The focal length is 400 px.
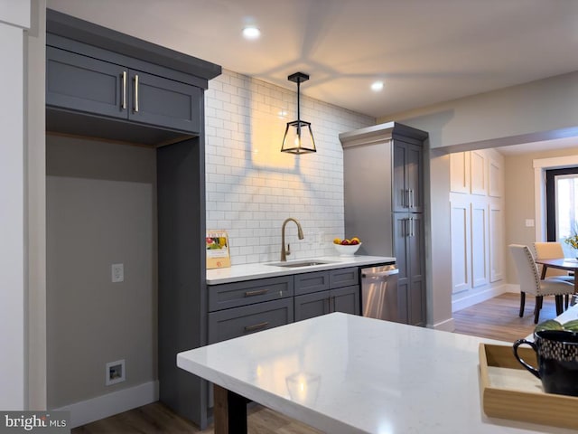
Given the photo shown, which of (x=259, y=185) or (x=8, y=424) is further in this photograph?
(x=259, y=185)

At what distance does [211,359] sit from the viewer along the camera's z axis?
1.08m

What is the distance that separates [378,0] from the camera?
2.33 m

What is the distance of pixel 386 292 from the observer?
3805mm

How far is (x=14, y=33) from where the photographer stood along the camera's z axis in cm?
148

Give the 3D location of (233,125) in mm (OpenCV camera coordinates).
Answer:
(-466, -769, 3387)

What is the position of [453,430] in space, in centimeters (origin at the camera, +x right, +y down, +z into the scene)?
(28, 36, 68)

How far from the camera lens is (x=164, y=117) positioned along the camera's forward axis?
237 centimetres

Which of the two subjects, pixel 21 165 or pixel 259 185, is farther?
pixel 259 185

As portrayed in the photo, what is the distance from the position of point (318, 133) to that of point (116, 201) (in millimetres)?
2202

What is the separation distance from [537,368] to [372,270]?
111 inches

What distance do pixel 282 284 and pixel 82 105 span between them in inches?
66.0

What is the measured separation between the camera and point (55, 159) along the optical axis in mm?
2473

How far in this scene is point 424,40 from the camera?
2.86m

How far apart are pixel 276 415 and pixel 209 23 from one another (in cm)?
259

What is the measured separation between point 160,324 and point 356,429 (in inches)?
96.1

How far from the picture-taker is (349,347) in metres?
1.15

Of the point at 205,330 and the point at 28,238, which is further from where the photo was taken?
the point at 205,330

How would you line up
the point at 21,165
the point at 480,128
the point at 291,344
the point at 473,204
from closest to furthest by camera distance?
the point at 291,344 < the point at 21,165 < the point at 480,128 < the point at 473,204

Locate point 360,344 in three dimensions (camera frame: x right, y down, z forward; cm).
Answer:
(21, 37, 117)

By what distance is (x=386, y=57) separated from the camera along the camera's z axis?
124 inches

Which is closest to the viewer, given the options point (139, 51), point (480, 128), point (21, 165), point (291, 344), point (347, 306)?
point (291, 344)

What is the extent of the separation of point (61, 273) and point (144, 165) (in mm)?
901
